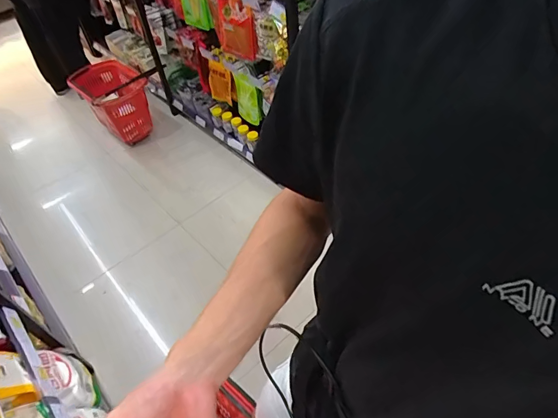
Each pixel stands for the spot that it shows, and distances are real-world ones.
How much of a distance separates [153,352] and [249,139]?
1.106 meters

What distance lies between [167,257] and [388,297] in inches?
66.07

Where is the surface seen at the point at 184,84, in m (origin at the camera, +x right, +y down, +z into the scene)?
(-0.514, -0.683, 2.145)

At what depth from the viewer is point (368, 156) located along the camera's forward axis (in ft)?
0.815

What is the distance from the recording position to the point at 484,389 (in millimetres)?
228

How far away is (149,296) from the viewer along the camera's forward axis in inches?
71.69

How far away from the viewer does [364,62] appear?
233mm

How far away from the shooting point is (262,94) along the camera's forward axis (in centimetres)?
172.4

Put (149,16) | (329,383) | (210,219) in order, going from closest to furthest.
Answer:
(329,383)
(210,219)
(149,16)

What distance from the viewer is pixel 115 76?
2206 millimetres

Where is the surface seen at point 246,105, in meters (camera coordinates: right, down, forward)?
(-0.155, -0.493, 1.864)

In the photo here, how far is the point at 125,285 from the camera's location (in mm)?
1755

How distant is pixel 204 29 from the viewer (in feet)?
5.938

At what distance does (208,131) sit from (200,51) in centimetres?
43.4

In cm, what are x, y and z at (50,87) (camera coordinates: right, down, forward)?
(-141.1, -75.3, 242.4)

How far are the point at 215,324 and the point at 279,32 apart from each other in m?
1.223

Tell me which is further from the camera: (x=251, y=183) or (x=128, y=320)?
(x=251, y=183)

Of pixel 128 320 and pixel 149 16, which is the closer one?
pixel 128 320

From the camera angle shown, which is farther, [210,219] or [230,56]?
[210,219]

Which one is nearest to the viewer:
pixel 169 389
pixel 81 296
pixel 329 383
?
pixel 169 389

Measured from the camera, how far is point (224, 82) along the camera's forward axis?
6.237ft

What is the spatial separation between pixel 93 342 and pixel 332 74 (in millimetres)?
1761

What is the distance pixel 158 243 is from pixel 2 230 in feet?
2.165
